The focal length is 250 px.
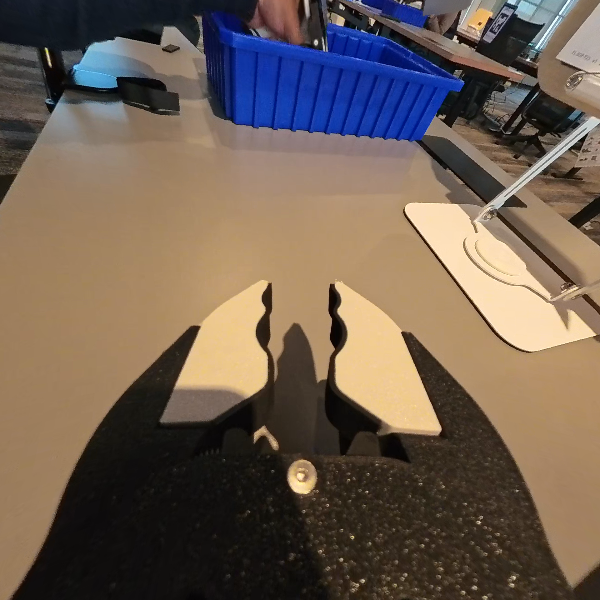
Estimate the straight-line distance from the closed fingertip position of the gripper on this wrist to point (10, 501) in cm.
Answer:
16.8

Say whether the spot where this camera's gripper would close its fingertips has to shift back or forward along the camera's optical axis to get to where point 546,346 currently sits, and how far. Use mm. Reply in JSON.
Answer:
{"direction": "forward", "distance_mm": 98}

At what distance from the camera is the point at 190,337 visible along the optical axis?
0.088 meters

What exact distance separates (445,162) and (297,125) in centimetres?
29.3

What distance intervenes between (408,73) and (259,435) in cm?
53.1

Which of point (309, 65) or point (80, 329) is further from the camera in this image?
point (309, 65)

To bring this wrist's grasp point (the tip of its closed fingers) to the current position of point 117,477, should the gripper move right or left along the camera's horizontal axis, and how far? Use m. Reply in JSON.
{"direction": "left", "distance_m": 0.038}

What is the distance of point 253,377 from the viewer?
75mm

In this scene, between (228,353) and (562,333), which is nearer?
(228,353)

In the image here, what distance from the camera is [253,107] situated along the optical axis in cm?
37.5

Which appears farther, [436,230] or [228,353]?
[436,230]

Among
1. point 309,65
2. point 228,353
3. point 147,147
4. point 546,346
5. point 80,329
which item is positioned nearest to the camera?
point 228,353

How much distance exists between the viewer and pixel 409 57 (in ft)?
1.717

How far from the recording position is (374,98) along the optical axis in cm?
41.9

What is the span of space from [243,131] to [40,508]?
0.440 metres

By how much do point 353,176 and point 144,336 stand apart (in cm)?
34.1

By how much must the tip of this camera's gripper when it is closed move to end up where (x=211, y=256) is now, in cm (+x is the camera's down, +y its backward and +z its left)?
(-3.1, -8.0, 8.0)

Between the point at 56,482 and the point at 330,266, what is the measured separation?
0.230 meters

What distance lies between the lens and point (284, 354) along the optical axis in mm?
185

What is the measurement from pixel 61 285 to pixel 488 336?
356 millimetres

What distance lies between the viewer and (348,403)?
0.068 meters

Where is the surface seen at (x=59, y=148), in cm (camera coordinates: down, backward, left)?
(-16.0, -26.5, 25.4)

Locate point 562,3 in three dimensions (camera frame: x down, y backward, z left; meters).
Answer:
(-5.354, -4.552, -4.750)

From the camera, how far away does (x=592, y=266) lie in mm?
365

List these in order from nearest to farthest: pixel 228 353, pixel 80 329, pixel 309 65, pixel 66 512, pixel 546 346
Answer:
1. pixel 66 512
2. pixel 228 353
3. pixel 80 329
4. pixel 546 346
5. pixel 309 65

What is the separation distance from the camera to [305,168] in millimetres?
354

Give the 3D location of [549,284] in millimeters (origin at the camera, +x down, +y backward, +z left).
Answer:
(-18, -305, -303)
